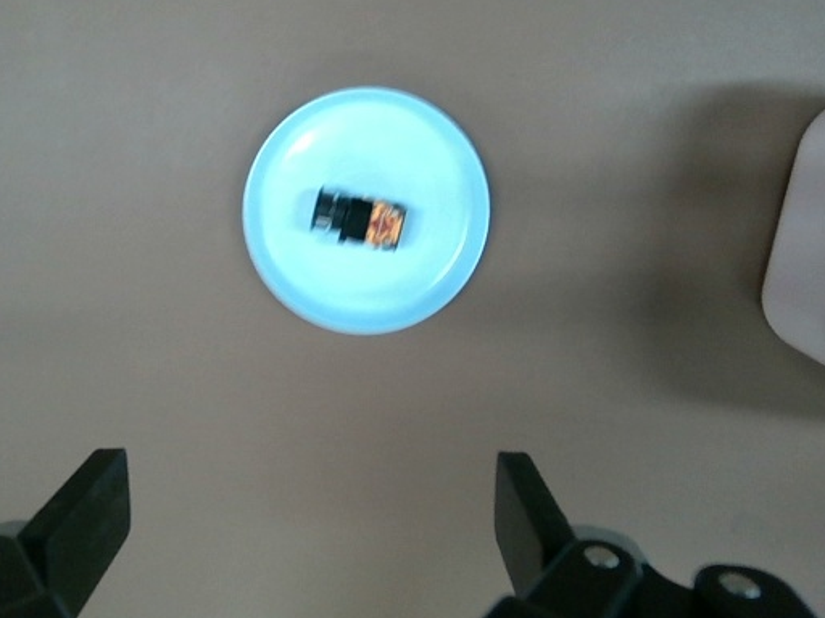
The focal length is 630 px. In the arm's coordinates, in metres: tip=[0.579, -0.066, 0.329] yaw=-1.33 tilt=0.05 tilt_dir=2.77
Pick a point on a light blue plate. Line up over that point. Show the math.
Light blue plate: at (366, 142)
Going straight down, the gripper lands at: (350, 275)
Gap right in the picture ~ 0.014 m
Gap up in the picture ~ 0.103 m
Picture right, in the arm's axes = (cos(yaw), sin(yaw)) = (cos(-1.33), sin(-1.33)) = (0.238, -0.971)
Picture up, in the arm's axes = (-sin(yaw), cos(yaw)) = (0.971, 0.238)
Move = gap right * picture right + gap up * picture up = 0.014 * (0.238, -0.971) + 0.103 * (0.971, 0.238) = (0.103, 0.011) m
Target = tip + move = (0.579, -0.066) + (0.103, 0.011) = (0.682, -0.055) m
Length of the move = sqrt(0.103**2 + 0.011**2) = 0.104 m
Lined up to begin with (within 0.02 m)? 0.104 >= 0.02, so no
